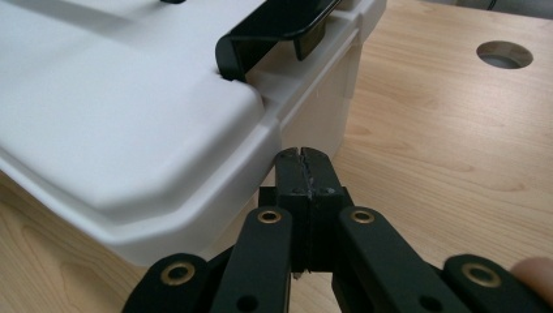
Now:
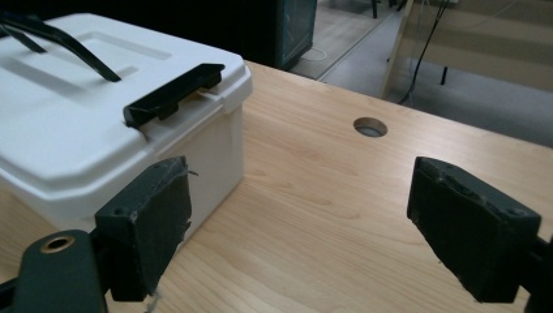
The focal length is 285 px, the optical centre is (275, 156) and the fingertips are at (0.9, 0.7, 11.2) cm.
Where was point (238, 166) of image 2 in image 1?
[343, 124]
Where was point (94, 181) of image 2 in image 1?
[190, 200]
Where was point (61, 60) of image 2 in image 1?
out of view
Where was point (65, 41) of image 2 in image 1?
out of view
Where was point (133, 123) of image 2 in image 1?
[237, 71]
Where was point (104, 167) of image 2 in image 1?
[205, 168]
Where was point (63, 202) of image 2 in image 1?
[141, 245]
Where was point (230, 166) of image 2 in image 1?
[336, 126]
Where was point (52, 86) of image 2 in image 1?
[80, 21]
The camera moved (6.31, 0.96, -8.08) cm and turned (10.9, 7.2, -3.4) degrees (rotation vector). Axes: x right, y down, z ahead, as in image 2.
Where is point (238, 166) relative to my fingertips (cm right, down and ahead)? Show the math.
Match in image 1: (343, 124)
Lens distortion: small
With the camera's turn undone = (343, 124) rotated by (-10.9, -7.2, 3.4) degrees = (306, 181)
Parallax in x = 306 − 238 = 68 px
Pixels from centre = 306 − 275 = 31 px
Depth = (focal length × move right − pixels from centre × move ahead) ÷ parallax = (285 × 6.31 − 31 × (-8.08)) ÷ 68 = (1798.35 − (-250.48)) ÷ 68 = 2048.83 ÷ 68 = 30.1 cm
Right of the camera = (x − centre x) × depth ÷ focal length = (238 − 275) × 30.1 ÷ 285 = -3.9 cm
Down from the camera = (y − centre y) × depth ÷ focal length = (166 − 156) × 30.1 ÷ 285 = 1.1 cm
Offset = (right, down, depth) − fingertips = (-3.9, 1.1, 30.1) − (0.9, 0.7, 11.2) = (-4.8, 0.4, 18.9) cm
Would closing now pinch that exact spot? no
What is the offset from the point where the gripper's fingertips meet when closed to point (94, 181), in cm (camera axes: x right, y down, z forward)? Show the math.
Match in image 1: (190, 200)
Lens distortion: small
With the camera's turn undone = (190, 200) rotated by (-10.9, -7.2, 3.4) degrees = (139, 255)
Parallax in y = 255 − 181 = 74 px
Pixels from centre = 255 − 156 = 99 px
Depth = (focal length × move down − pixels from centre × move ahead) ÷ parallax = (285 × 0.96 − 99 × (-8.08)) ÷ 74 = (273.6 − (-799.92)) ÷ 74 = 1073.52 ÷ 74 = 14.5 cm
Right of the camera = (x − centre x) × depth ÷ focal length = (94 − 275) × 14.5 ÷ 285 = -9.2 cm
Down from the camera = (y − centre y) × depth ÷ focal length = (181 − 156) × 14.5 ÷ 285 = 1.3 cm
Offset = (right, down, depth) − fingertips = (-9.2, 1.3, 14.5) − (0.9, 0.7, 11.2) = (-10.1, 0.6, 3.3) cm
Would closing now pinch that exact spot? no
